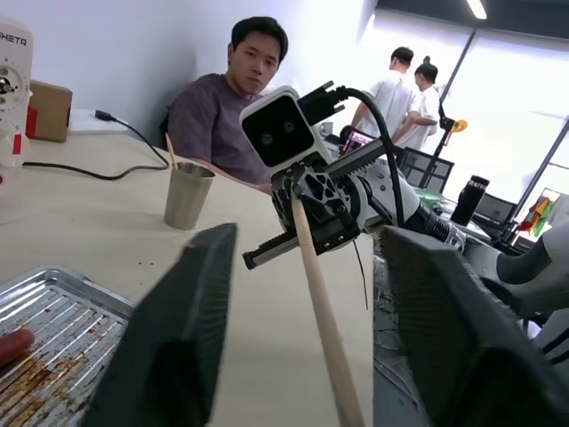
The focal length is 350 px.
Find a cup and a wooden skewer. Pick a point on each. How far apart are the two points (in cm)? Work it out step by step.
Cup: at (190, 180), depth ≈ 46.8 cm
Wooden skewer: at (174, 166), depth ≈ 47.3 cm
Offset across the image ≈ 3.0 cm
Depth offset = 47.3 − 46.8 = 0.5 cm
Distance = √(offset across the image² + depth offset²) = √(3.0² + 0.5²) = 3.0 cm
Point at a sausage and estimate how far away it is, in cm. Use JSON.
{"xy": [16, 342], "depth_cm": 22.4}
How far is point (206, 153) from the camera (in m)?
1.08
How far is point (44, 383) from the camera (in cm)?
21.8
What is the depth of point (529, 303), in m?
0.32
